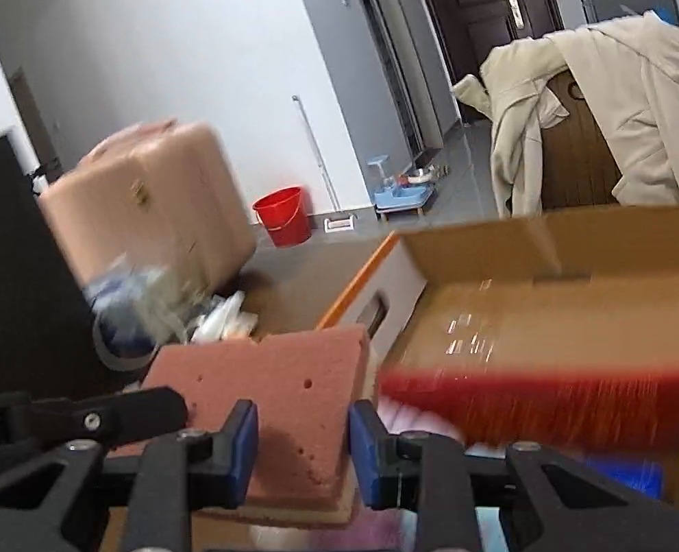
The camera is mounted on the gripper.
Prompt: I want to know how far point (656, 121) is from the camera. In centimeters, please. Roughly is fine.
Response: Somewhere near 85 cm.

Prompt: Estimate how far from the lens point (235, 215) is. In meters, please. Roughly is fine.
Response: Its depth is about 0.70 m.

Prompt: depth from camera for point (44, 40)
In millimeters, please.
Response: It's roughly 3361 mm from the lens.

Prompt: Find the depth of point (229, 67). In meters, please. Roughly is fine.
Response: The depth is 2.90 m.

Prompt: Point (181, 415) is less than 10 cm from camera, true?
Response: No

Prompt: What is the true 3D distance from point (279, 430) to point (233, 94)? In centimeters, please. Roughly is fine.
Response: Just about 314 cm.

